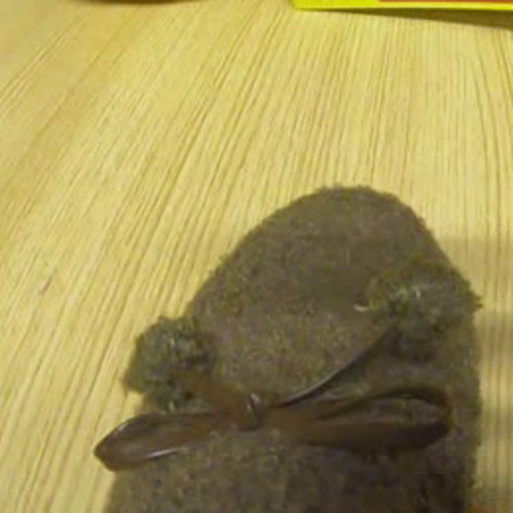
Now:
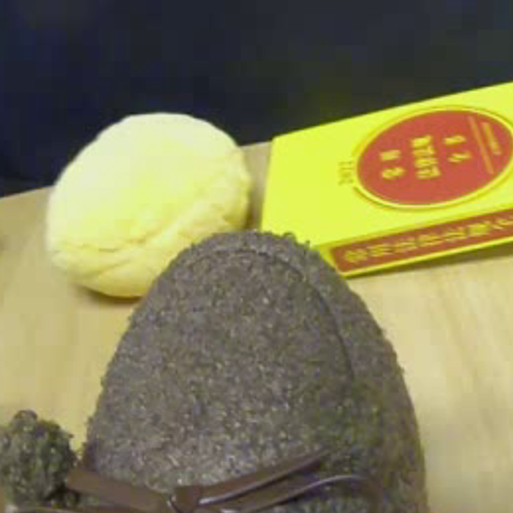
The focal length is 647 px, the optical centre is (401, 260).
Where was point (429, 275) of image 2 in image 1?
[491, 33]
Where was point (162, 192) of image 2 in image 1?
out of view
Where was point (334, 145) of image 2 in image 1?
out of view
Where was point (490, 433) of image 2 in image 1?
out of view
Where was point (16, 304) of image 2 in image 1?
out of view
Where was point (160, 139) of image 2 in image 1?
out of view
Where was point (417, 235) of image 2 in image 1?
out of view
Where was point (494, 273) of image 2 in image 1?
out of view
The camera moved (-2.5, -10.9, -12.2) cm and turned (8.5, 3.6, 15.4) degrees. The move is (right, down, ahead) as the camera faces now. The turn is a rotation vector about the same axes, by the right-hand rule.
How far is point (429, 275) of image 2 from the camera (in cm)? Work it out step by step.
Same point in image 1: (491, 33)
Lens distortion: too large to triangulate
Depth ≈ 48.7 cm
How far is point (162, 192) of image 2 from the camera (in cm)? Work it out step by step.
Same point in image 1: out of view, so can't triangulate
Depth ≈ 42.9 cm
